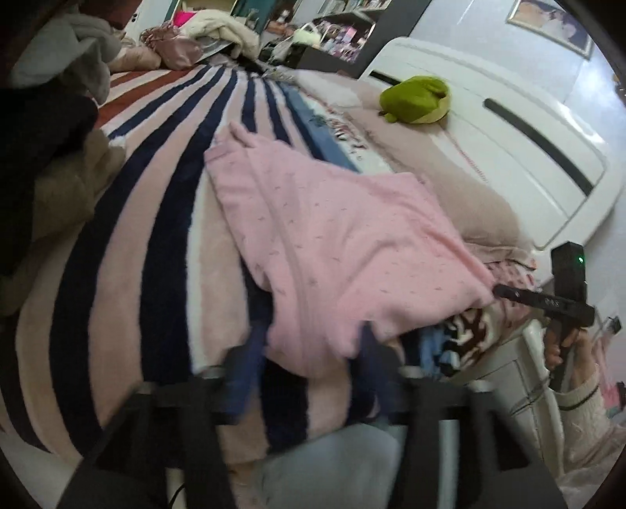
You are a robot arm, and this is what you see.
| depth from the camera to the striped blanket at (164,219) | 17.5cm |
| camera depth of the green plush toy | 59.0cm |
